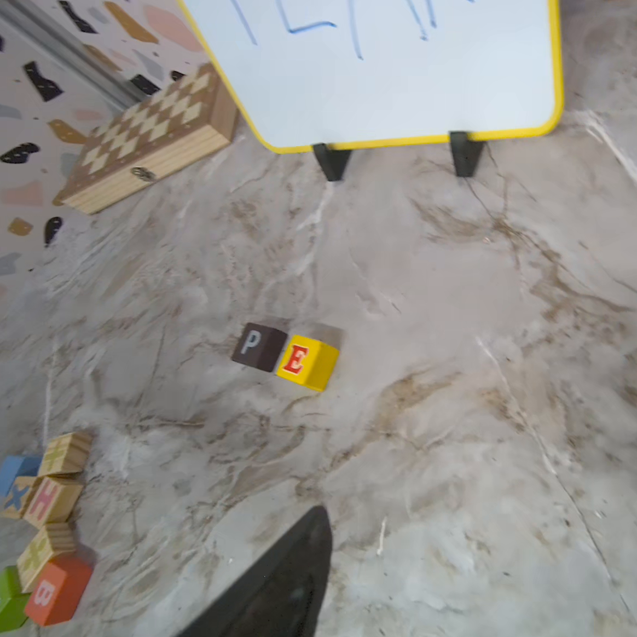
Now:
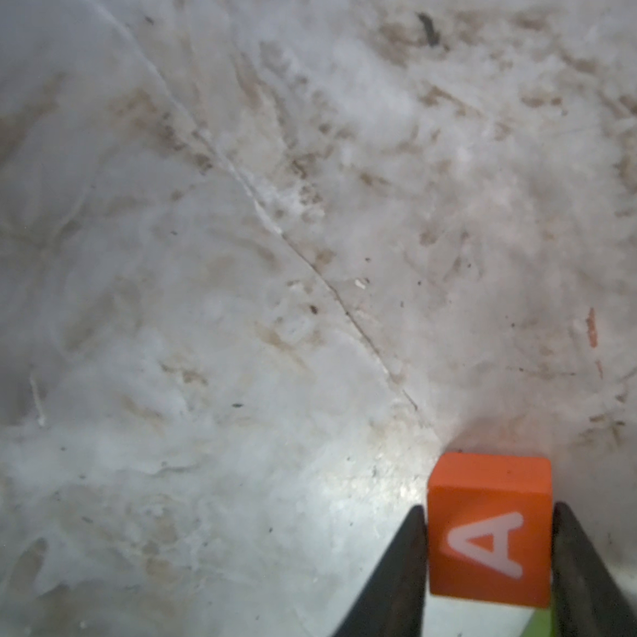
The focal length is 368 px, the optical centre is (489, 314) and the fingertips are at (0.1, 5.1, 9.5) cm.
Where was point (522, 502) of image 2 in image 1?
out of view
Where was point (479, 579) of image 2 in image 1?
out of view
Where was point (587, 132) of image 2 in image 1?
out of view
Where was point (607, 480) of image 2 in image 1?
out of view
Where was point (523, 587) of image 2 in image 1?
out of view
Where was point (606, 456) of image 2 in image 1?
out of view
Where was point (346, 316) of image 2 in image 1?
[587, 532]
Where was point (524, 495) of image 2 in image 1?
out of view
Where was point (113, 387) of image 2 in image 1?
[431, 540]
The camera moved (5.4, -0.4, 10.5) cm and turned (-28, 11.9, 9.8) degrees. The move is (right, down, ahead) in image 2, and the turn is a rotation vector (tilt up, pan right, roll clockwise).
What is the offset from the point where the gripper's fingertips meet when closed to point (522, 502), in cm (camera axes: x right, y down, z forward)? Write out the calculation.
Match in image 1: out of view, so can't triangulate
Depth by eye ≈ 8.4 cm
Right of the camera ≈ 0.8 cm
Down from the camera ≈ 4.0 cm
From the fingertips = (right, down, depth) - fingertips = (0.8, 4.0, 8.4) - (0.1, 5.1, 9.5) = (0.7, -1.1, -1.1) cm
Between the fingers? maybe
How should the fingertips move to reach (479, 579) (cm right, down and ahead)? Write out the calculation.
Match in image 1: out of view, so can't triangulate
Depth by eye ≈ 8.7 cm
Right of the camera ≈ -0.3 cm
Down from the camera ≈ 5.9 cm
From the fingertips = (right, down, depth) - fingertips = (-0.3, 5.9, 8.7) - (0.1, 5.1, 9.5) = (-0.4, 0.8, -0.8) cm
Between the fingers? yes
